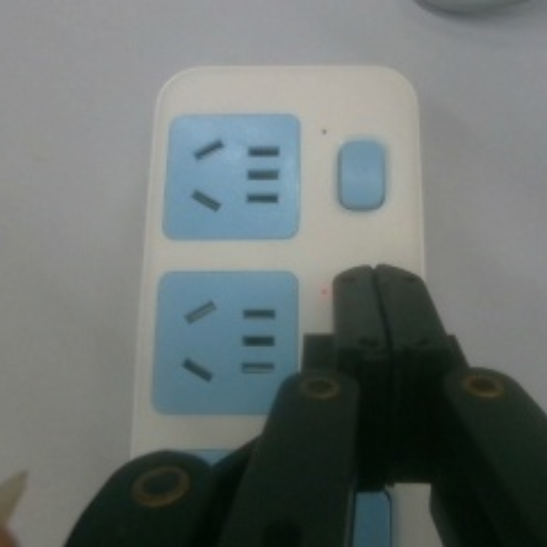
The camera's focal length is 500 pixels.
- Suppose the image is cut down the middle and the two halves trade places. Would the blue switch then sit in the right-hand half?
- no
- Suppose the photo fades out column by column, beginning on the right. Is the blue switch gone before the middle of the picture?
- yes
